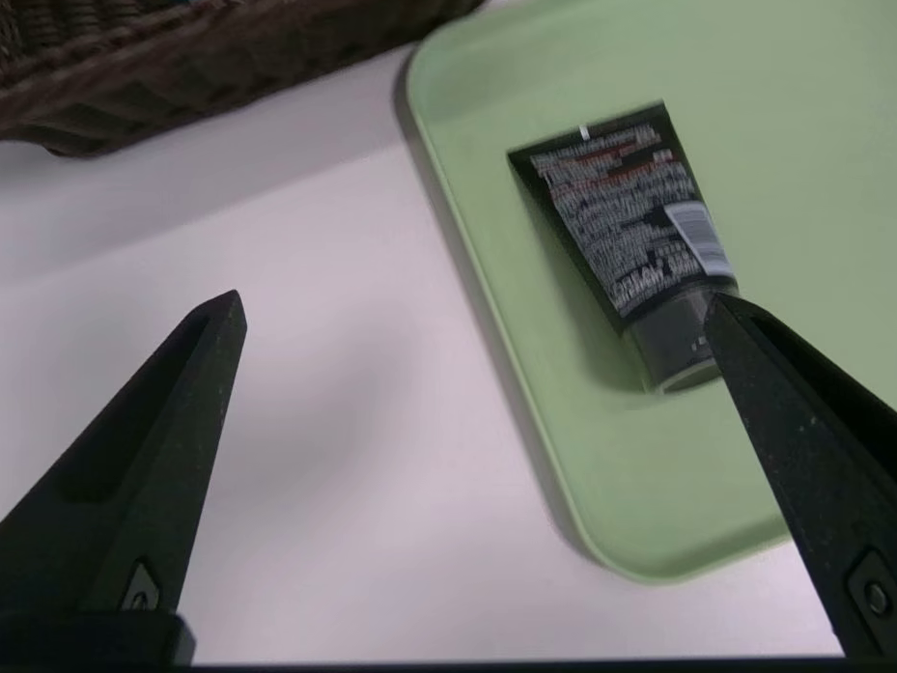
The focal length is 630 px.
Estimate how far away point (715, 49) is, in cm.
29.9
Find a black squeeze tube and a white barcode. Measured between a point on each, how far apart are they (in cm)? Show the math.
Black squeeze tube: pixel (608, 179), depth ≈ 27.3 cm
White barcode: pixel (686, 212), depth ≈ 25.1 cm
Offset across the image ≈ 3.2 cm
Depth offset = 27.3 - 25.1 = 2.2 cm
Straight-line distance = √(offset across the image² + depth offset²) = √(3.2² + 2.2²) = 3.9 cm
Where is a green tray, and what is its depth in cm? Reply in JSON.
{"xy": [853, 87], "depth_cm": 29.0}
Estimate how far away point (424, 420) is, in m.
0.277
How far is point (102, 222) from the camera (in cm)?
30.7
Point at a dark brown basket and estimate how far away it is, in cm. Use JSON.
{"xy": [64, 63], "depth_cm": 20.8}
